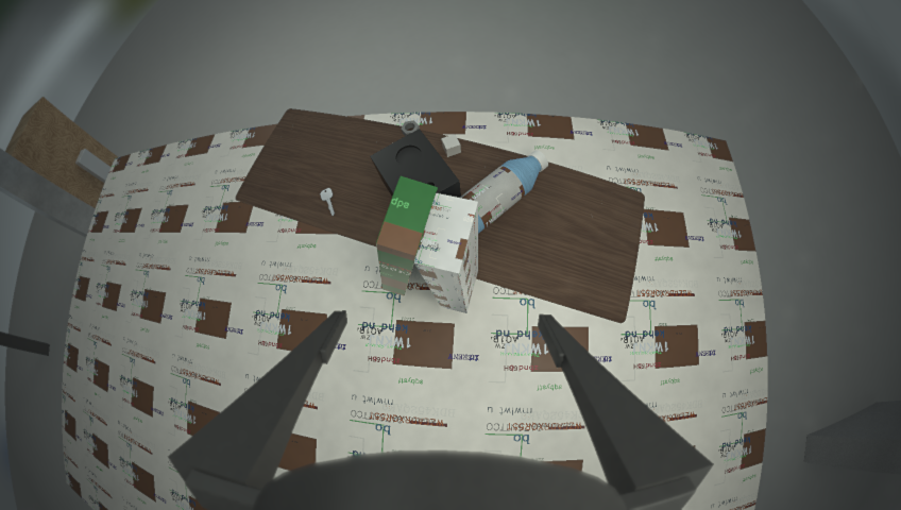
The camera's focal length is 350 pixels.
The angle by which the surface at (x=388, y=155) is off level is 0°.
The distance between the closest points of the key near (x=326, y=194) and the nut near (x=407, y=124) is 148mm.
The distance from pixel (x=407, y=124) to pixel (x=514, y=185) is 217mm.
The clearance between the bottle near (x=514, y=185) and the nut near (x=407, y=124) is 148mm.
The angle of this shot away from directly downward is 19°.
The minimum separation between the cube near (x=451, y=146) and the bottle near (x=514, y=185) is 73mm.
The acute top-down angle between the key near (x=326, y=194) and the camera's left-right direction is 66°.
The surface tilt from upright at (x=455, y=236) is 90°.
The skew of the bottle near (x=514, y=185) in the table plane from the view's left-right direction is 40°.
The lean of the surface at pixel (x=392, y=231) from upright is 76°.
